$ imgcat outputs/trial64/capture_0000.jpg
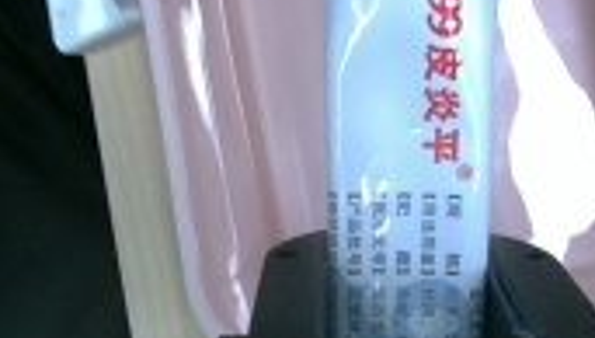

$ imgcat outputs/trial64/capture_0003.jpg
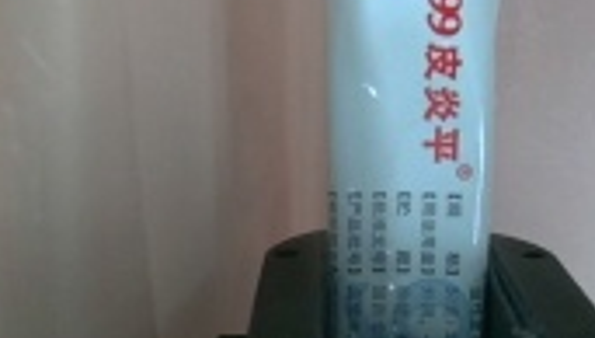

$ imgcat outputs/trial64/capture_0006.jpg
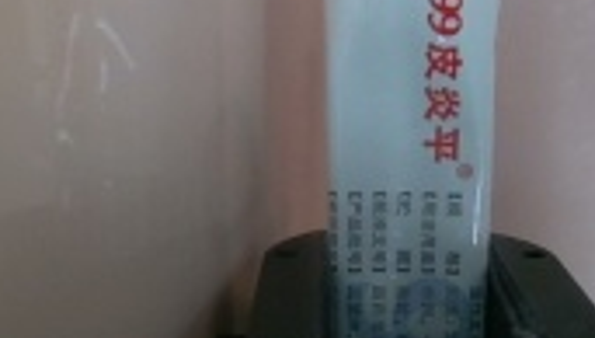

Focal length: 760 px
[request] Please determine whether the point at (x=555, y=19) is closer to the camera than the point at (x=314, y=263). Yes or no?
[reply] No.
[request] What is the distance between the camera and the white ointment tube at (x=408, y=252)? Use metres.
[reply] I'd say 0.091 m.
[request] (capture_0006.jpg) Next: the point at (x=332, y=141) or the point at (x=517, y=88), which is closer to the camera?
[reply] The point at (x=332, y=141) is nearer the lens.
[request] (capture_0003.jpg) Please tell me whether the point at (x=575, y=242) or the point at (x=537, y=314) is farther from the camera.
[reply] The point at (x=575, y=242) sits farther back.
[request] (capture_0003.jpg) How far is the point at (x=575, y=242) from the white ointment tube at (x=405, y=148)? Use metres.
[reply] I get 0.093 m.
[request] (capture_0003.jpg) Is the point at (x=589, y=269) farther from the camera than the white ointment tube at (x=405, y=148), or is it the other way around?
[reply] It would be the point at (x=589, y=269).
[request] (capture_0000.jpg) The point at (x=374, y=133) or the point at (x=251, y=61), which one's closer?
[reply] The point at (x=374, y=133) is in front.
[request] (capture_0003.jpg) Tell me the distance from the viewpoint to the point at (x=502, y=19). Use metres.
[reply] I'd say 0.171 m.
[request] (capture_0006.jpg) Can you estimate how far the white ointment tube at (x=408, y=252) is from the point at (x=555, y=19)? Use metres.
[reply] ~0.075 m
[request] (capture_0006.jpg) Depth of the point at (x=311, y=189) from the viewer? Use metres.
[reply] That's 0.161 m.
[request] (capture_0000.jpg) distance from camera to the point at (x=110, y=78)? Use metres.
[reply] About 0.299 m from the camera.
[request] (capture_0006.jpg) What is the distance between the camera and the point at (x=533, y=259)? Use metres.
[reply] The depth is 0.097 m.
